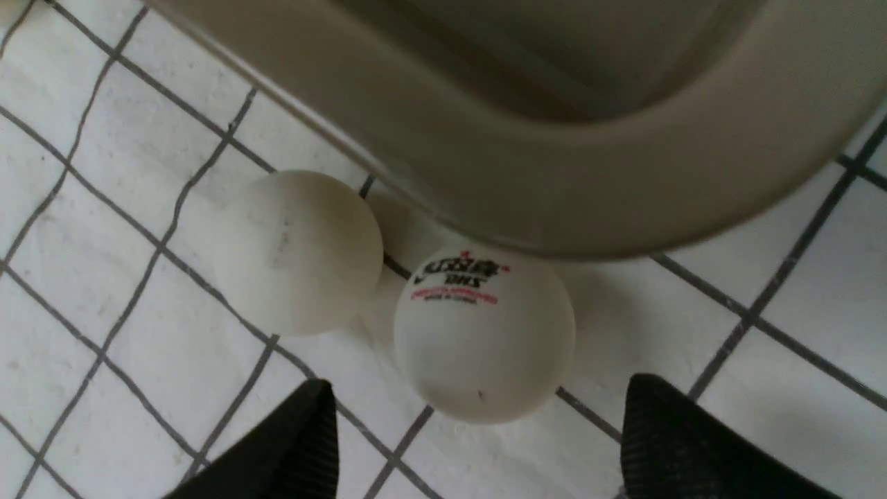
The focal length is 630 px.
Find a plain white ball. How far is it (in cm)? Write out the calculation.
Pixel: (296, 262)
Endpoints: (215, 252), (382, 252)
Size in pixels = 382 - 215 = 167 px
True size ≈ 3.9 cm
Distance from the camera = focal length * true size / size in pixels = 630 * 3.9 / 167 = 14.7 cm
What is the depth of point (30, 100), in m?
0.211
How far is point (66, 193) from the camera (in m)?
0.204
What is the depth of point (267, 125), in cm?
18.5
